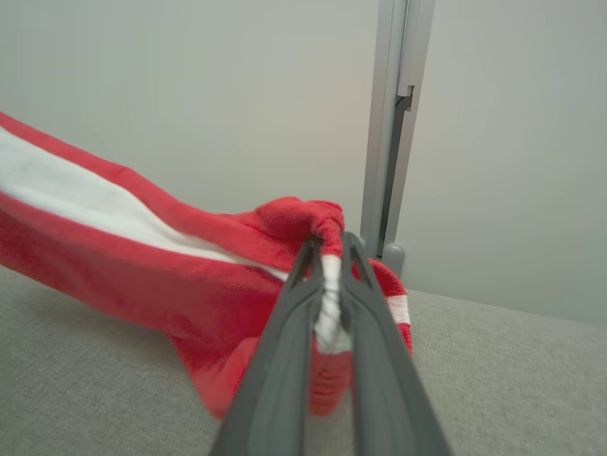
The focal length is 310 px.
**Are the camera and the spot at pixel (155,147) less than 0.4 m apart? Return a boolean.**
False

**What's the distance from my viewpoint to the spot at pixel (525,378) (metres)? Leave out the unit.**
0.192

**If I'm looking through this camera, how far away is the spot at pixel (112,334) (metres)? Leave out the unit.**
0.231

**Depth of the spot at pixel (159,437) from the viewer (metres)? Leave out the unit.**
0.168

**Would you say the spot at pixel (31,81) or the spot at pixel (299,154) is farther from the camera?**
spot at pixel (31,81)

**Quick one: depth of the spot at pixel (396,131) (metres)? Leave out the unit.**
0.449

